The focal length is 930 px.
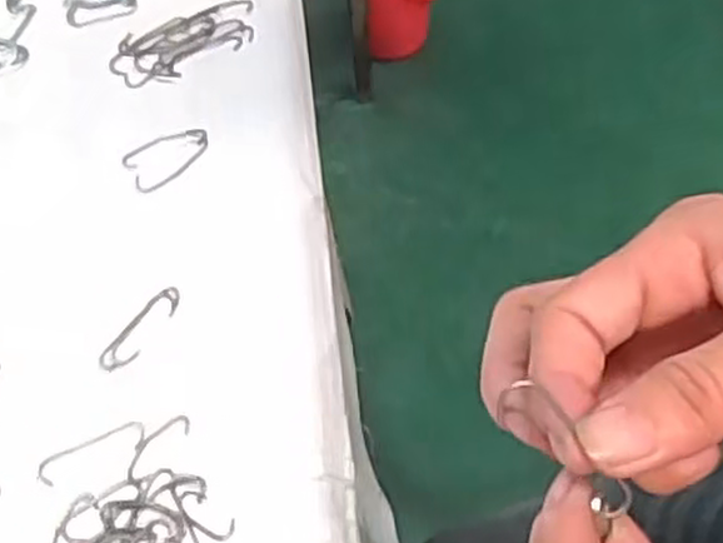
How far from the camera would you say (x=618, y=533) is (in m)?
0.21

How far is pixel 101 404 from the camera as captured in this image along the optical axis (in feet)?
1.24

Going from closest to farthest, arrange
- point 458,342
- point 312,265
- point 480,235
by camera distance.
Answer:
1. point 312,265
2. point 458,342
3. point 480,235

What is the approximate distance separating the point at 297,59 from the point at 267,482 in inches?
8.84

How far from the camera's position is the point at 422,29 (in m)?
1.49

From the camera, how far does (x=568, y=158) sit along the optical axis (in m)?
1.53

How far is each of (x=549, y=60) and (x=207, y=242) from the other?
1.32m

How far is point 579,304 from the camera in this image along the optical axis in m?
0.22

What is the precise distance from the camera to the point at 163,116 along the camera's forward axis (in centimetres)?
46.0

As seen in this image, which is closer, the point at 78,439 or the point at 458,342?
the point at 78,439

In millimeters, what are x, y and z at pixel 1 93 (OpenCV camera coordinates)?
(-181, -89, 473)

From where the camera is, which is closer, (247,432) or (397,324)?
(247,432)

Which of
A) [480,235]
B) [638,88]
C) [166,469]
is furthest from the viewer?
[638,88]

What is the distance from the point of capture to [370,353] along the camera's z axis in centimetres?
119.1

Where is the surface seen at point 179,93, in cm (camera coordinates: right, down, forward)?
(-9.0, -8.8, 46.7)

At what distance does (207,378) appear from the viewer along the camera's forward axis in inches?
14.96

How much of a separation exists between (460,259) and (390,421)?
0.33 m

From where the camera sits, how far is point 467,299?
1295 millimetres

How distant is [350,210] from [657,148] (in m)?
0.56

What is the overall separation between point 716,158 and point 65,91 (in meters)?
1.32

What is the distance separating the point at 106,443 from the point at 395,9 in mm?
1185

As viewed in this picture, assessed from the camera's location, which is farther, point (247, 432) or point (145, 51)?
point (145, 51)

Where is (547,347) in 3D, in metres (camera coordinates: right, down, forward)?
(0.043, 0.018, 0.216)
